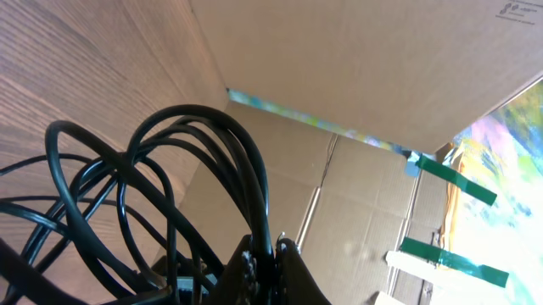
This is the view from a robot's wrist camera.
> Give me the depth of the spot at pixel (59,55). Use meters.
0.410
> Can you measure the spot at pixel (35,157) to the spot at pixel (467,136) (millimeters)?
1194
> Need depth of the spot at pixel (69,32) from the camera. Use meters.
0.415
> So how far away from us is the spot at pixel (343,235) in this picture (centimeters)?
90.3
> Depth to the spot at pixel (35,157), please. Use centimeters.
42.5
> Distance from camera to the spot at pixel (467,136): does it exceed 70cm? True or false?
true
